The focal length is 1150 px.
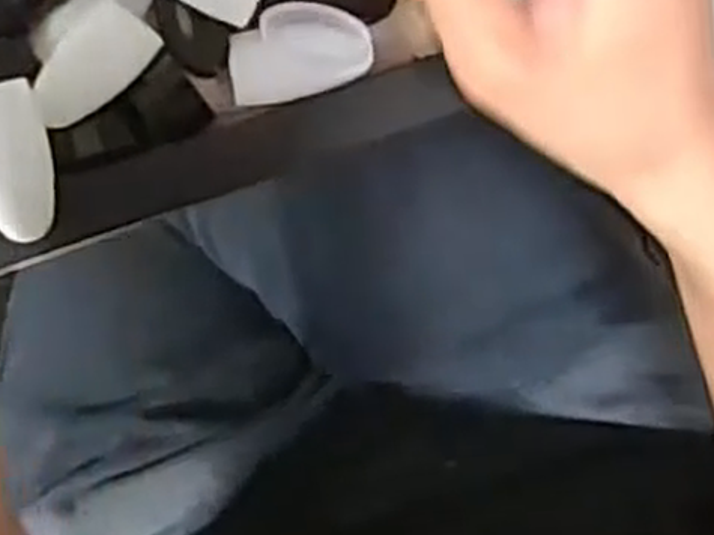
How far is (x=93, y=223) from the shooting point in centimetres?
33.9

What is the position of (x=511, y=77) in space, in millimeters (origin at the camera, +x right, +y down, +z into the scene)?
(37, -45, 272)

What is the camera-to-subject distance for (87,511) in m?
0.462

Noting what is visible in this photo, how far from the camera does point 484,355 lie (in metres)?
0.445

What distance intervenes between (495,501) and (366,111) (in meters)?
0.210

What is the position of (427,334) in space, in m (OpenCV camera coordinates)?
(0.027, 0.025, 0.445)

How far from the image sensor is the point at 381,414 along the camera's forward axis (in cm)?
48.8

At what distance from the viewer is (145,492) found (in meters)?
0.461

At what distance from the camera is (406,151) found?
1.382 feet

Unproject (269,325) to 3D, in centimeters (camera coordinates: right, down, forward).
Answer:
(-3.7, 2.4, 48.7)

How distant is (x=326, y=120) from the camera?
350 millimetres

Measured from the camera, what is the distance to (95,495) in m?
0.463

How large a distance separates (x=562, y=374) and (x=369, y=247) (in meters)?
0.088

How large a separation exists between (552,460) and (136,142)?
0.248 meters

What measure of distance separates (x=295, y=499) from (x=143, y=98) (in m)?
0.199

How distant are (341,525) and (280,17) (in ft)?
0.763

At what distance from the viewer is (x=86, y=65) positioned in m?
0.335

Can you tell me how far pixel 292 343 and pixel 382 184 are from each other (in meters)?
0.094
